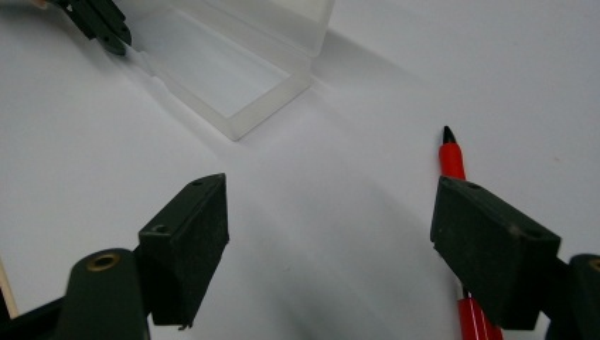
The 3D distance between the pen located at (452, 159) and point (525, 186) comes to 4.2 cm.
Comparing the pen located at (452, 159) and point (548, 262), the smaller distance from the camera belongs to point (548, 262).
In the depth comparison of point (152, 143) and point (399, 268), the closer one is point (399, 268).
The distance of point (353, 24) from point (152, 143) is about 18.1 cm.
